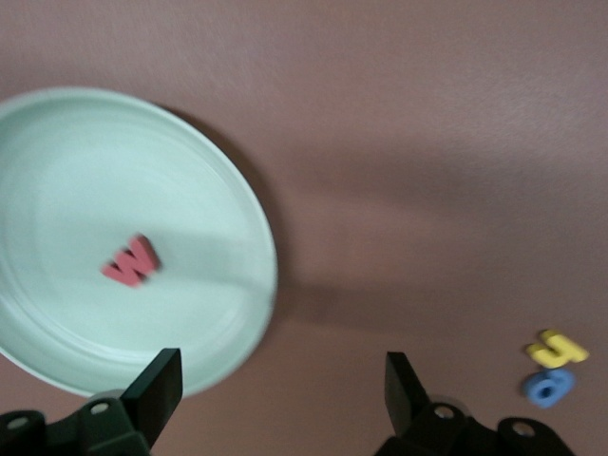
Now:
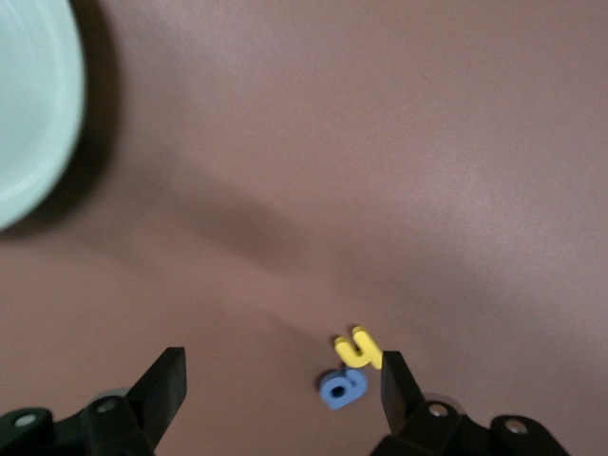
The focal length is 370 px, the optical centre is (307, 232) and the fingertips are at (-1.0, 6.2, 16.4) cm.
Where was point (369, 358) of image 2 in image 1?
[569, 356]
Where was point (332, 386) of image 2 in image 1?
[537, 389]
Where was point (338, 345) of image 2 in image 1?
[534, 353]
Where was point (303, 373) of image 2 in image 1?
[506, 385]
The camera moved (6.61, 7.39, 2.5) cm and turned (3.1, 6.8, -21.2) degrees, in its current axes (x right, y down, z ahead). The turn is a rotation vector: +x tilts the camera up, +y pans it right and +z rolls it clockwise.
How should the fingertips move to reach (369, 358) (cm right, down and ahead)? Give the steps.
Match in image 1: (569, 356)
Lens distortion: small
With the camera's turn undone = (569, 356) rotated by (-3.1, -6.8, 21.2) degrees = (453, 445)
Shift in y = 445 − 358 = 87 px
Pixels from centre = 445 − 232 = 213 px
Depth = (focal length × move down − pixels from centre × move ahead) ÷ shift = (370 × 7.39 − 213 × 2.5) ÷ 87 = (2734.3 − 532.5) ÷ 87 = 2201.8 ÷ 87 = 25.3 cm
Right of the camera = (x − centre x) × depth ÷ focal length = (369 − 307) × 25.3 ÷ 370 = 4.2 cm
Down from the camera = (y − centre y) × depth ÷ focal length = (358 − 232) × 25.3 ÷ 370 = 8.6 cm
From the fingertips = (right, down, depth) − fingertips = (4.2, 8.6, 25.3) − (-1.0, 6.2, 16.4) = (5.2, 2.4, 8.9) cm
Is that point where the fingertips would close? no
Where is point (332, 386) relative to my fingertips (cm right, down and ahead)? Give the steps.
Match in image 1: (537, 389)
Lens distortion: small
With the camera's turn undone = (537, 389) rotated by (-3.1, -6.8, 21.2) degrees = (415, 467)
Shift in x = 415 − 332 = 83 px
Pixels from centre = 415 − 307 = 108 px
Depth = (focal length × move right − pixels from centre × move ahead) ÷ shift = (370 × 6.61 − 108 × 2.5) ÷ 83 = (2445.7 − 270) ÷ 83 = 2175.7 ÷ 83 = 26.2 cm
Right of the camera = (x − centre x) × depth ÷ focal length = (332 − 307) × 26.2 ÷ 370 = 1.8 cm
Down from the camera = (y − centre y) × depth ÷ focal length = (386 − 232) × 26.2 ÷ 370 = 10.9 cm
From the fingertips = (right, down, depth) − fingertips = (1.8, 10.9, 26.2) − (-1.0, 6.2, 16.4) = (2.8, 4.7, 9.8) cm
Is that point where the fingertips would close? no
